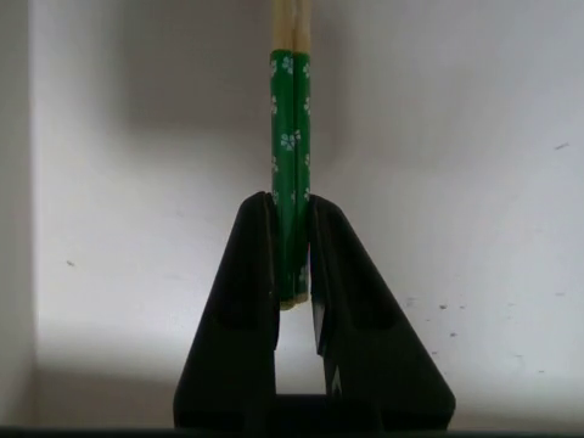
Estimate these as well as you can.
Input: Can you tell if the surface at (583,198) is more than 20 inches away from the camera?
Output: Nope
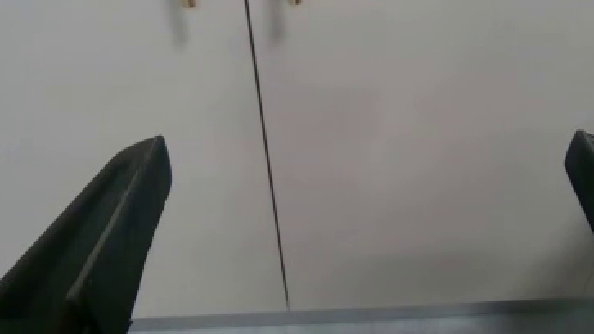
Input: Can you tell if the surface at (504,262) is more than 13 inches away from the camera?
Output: Yep
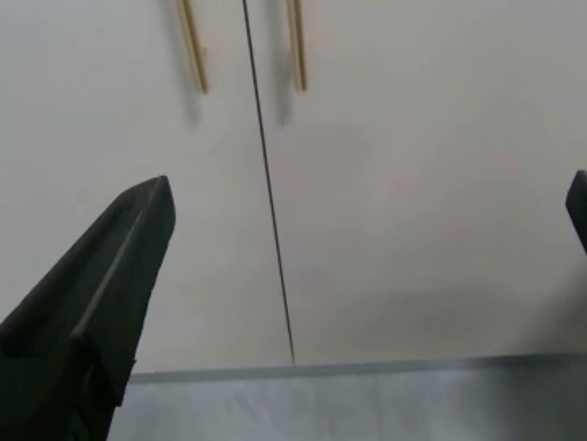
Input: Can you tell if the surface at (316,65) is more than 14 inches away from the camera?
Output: Yep
